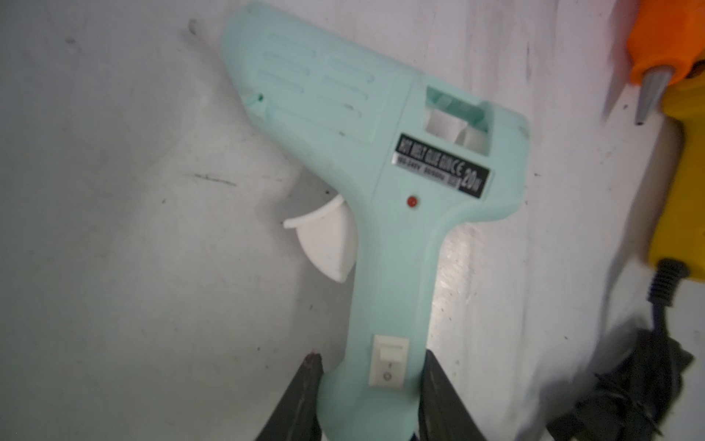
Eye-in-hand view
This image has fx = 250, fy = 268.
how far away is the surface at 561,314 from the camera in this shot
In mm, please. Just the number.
120

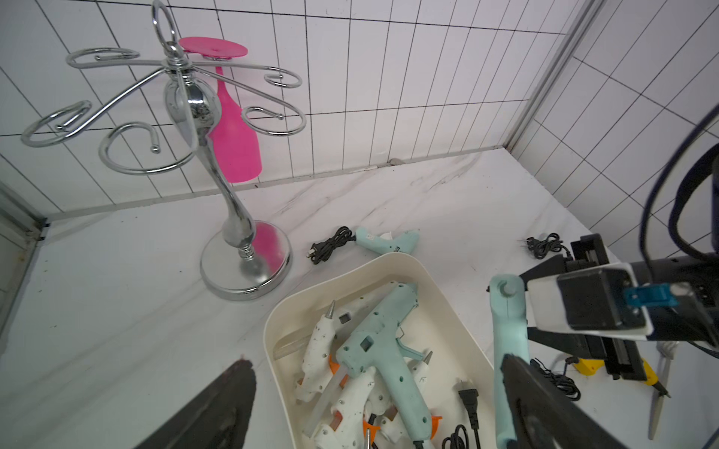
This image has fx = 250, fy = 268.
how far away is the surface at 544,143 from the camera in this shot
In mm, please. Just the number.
753

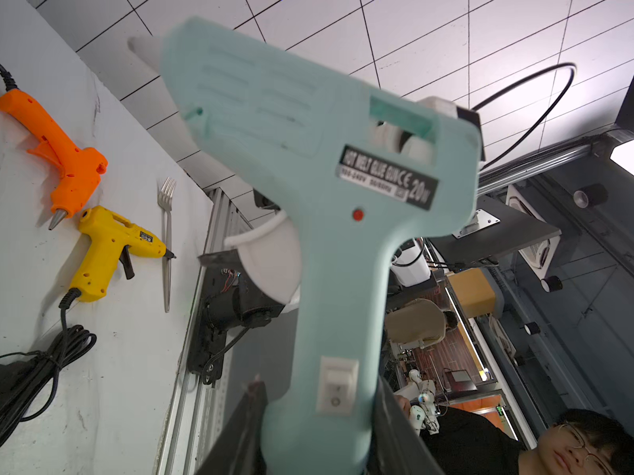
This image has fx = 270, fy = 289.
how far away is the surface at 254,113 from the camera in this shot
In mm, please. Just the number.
84

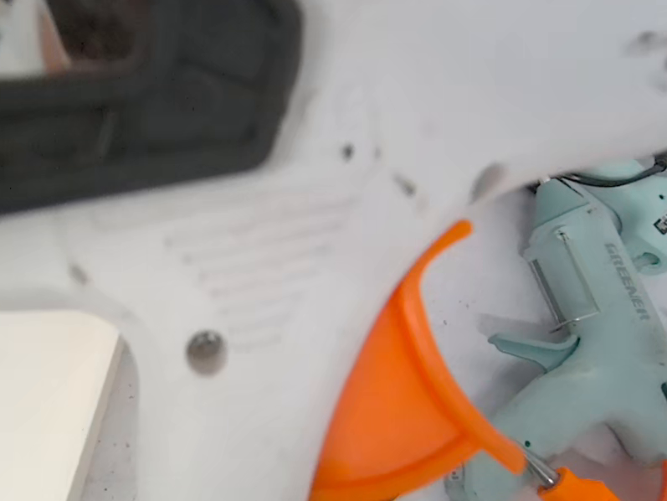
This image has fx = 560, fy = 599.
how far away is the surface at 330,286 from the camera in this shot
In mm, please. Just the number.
62

